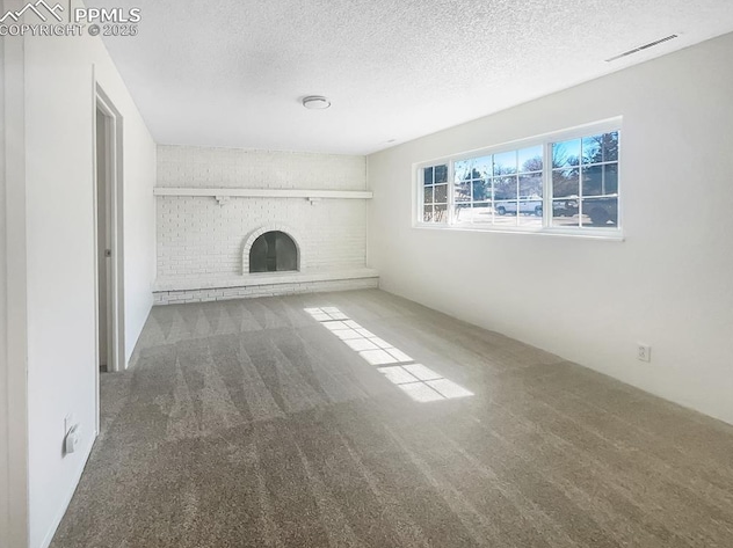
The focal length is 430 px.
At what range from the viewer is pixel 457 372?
3.38 m

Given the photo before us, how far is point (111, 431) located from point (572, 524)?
238cm

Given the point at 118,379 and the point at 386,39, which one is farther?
the point at 118,379

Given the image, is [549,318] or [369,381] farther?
[549,318]

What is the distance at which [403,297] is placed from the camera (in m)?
6.33

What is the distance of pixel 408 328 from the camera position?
185 inches

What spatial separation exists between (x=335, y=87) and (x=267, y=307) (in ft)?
10.5

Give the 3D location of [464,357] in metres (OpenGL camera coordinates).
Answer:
(0.86, -0.73, -3.73)

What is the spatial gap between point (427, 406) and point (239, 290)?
4293 mm

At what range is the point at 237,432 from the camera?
2426 mm

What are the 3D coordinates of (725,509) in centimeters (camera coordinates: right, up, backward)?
(152, -100, -180)

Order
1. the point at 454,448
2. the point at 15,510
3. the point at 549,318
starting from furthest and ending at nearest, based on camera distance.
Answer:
the point at 549,318, the point at 454,448, the point at 15,510

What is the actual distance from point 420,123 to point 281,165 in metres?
2.85

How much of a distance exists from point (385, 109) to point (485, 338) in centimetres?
249

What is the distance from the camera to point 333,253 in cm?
730

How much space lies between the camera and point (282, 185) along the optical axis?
6871 millimetres

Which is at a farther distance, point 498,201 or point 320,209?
point 320,209

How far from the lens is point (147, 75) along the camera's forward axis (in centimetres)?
321

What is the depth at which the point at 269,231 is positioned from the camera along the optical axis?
686 cm

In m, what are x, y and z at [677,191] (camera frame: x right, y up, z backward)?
(2.03, 0.54, -2.77)

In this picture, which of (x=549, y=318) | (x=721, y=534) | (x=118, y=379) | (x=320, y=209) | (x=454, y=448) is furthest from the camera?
(x=320, y=209)

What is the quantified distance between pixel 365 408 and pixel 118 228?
2.40 metres

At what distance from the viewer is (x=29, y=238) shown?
4.82 feet
